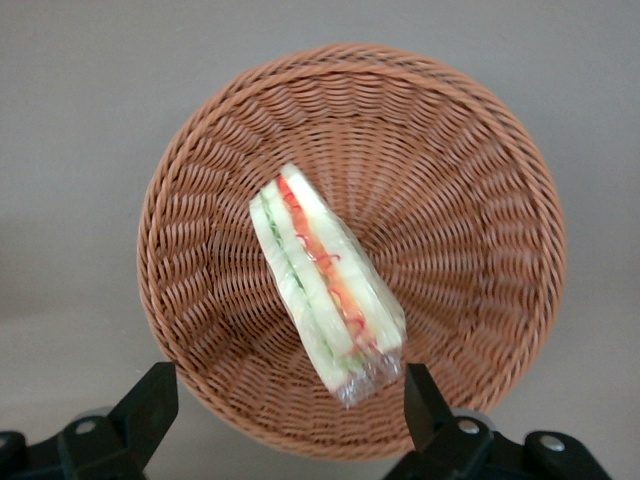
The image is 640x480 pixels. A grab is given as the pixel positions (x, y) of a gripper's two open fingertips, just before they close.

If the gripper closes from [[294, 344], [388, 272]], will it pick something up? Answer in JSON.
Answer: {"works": true}

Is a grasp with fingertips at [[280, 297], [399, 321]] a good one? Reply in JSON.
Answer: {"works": false, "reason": "slips"}

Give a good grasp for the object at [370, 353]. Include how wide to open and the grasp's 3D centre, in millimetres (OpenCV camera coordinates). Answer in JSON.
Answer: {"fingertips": [[288, 351], [391, 262]], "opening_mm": 80, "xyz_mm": [9, 36, 224]}

